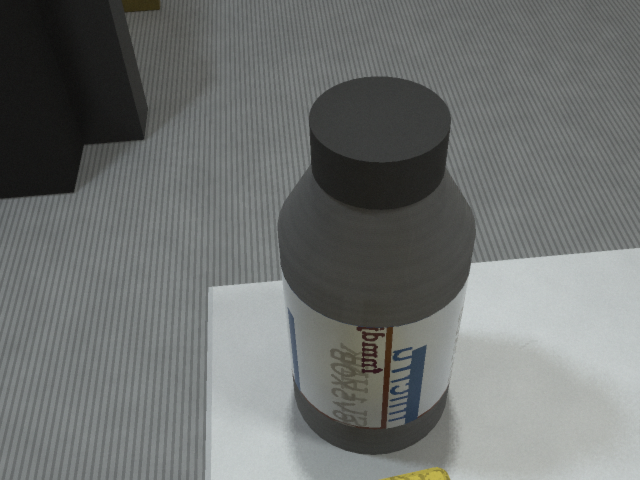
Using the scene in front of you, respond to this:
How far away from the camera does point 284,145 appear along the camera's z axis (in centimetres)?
146.6

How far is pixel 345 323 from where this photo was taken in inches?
6.66

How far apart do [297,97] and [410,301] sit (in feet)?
4.77

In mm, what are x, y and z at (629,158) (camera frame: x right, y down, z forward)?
(598, -157, 1406)

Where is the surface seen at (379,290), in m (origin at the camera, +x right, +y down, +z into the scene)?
(0.013, 0.011, 0.160)

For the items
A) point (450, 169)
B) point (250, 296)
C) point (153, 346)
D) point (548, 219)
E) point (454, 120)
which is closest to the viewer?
point (250, 296)

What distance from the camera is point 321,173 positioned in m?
0.15

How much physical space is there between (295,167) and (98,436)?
631 millimetres

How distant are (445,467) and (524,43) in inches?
64.58

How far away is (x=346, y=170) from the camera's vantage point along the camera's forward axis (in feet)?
0.48

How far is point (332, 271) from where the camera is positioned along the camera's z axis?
16.1 centimetres

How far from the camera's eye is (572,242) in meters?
1.26

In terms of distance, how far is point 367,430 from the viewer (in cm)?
20.2

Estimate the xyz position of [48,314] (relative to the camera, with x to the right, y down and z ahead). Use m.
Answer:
(-0.442, 0.121, 1.184)

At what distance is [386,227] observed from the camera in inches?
6.12

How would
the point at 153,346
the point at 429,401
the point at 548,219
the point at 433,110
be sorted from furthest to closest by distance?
the point at 548,219, the point at 153,346, the point at 429,401, the point at 433,110

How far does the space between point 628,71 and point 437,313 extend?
162.6 centimetres

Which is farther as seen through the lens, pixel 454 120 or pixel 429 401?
pixel 454 120

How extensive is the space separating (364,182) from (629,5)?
6.260ft

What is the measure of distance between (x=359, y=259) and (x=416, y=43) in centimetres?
163.9

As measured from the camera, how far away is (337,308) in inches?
6.55

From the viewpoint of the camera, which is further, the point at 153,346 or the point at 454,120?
the point at 454,120

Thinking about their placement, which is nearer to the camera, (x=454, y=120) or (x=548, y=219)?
(x=548, y=219)
